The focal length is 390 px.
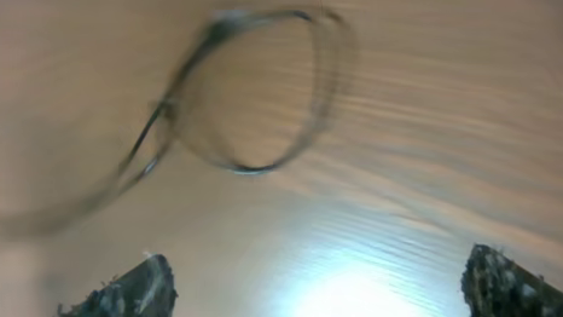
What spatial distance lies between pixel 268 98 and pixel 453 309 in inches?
9.11

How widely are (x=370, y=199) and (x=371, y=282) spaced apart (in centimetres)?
6.7

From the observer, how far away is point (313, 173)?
0.341 meters

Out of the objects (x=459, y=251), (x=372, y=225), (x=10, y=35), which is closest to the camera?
(x=459, y=251)

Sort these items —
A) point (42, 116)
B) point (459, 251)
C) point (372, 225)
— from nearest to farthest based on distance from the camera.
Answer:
point (459, 251) < point (372, 225) < point (42, 116)

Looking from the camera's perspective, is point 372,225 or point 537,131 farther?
point 372,225

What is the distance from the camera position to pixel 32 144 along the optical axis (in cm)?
54.4

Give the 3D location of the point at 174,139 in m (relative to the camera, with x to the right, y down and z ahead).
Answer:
(-0.111, -0.020, 0.420)

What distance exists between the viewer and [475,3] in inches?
10.91

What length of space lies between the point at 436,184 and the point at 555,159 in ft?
0.263

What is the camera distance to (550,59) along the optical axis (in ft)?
0.833

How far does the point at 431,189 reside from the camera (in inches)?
11.52

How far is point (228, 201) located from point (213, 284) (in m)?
0.085

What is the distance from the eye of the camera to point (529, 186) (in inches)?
10.25

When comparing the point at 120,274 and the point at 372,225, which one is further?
the point at 120,274

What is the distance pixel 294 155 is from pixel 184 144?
0.423 ft

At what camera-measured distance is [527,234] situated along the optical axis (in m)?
0.261

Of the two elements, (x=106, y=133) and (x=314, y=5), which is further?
(x=106, y=133)

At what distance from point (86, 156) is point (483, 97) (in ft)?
1.444

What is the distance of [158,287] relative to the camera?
0.301 feet

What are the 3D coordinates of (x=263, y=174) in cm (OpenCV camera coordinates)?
(-1.5, 1.5, 36.6)

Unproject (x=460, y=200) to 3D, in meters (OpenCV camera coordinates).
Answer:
(0.133, 0.031, 0.282)

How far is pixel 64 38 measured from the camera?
0.512 m
